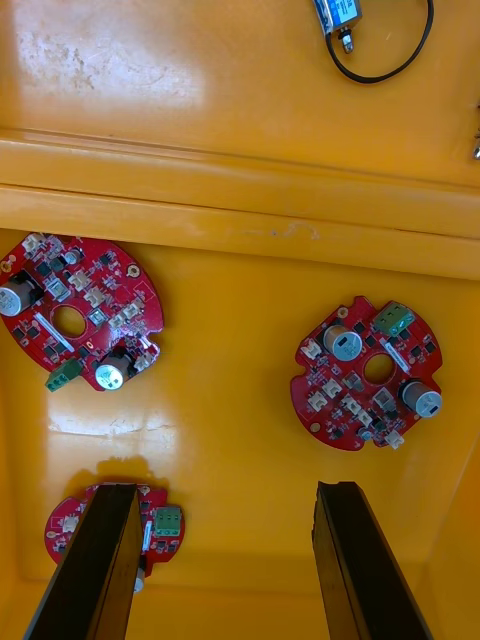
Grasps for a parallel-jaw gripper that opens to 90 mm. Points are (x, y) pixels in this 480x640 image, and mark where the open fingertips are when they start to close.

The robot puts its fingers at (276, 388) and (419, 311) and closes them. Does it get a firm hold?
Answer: Yes

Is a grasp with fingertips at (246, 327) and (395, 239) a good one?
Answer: No

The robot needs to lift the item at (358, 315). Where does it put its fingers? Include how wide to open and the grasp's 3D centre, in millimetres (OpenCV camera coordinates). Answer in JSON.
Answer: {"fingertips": [[298, 428], [440, 371]], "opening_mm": 90, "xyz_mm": [82, 54, 234]}

